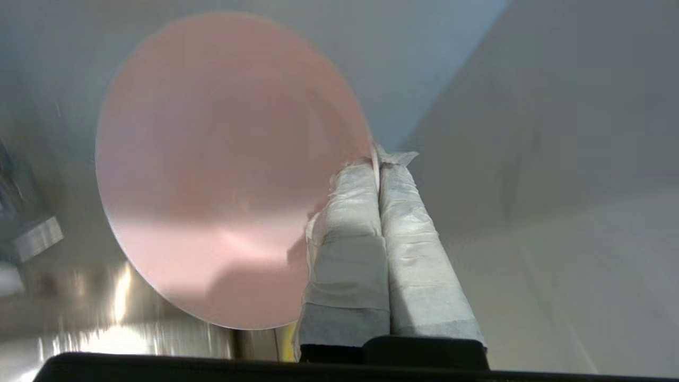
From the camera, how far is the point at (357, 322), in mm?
76 mm from the camera.
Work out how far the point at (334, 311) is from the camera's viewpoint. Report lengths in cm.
Estimated at 7.7 cm.
